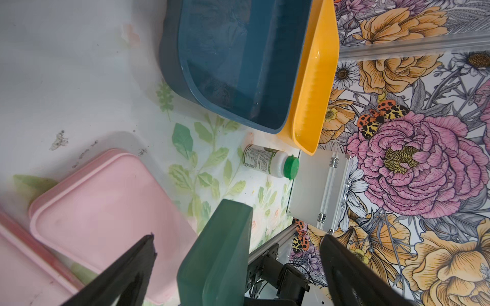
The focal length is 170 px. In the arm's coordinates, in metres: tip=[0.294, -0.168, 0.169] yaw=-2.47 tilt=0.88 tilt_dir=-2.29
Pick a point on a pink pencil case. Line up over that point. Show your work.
Pink pencil case: at (109, 204)
Spot straight below the gripper: (142, 173)
Offset right in the picture ~ -0.031 m
Offset up in the picture ~ -0.017 m
Picture right, in the arm's axes = (cos(yaw), sin(yaw)) = (cos(-2.47), sin(-2.47)) = (-0.783, -0.622)
Picture up, in the arm's axes = (-sin(yaw), cos(yaw)) = (0.622, -0.783)
Move = offset right * picture right + offset up * picture up = -0.031 * (-0.783, -0.622) + (-0.017) * (0.622, -0.783) = (0.014, 0.033) m
Target = tip + move = (0.294, -0.168) + (0.014, 0.033) = (0.308, -0.135) m
Length of the move = sqrt(0.014**2 + 0.033**2) = 0.036 m
Already lined up (within 0.02 m)? 0.036 >= 0.02, so no
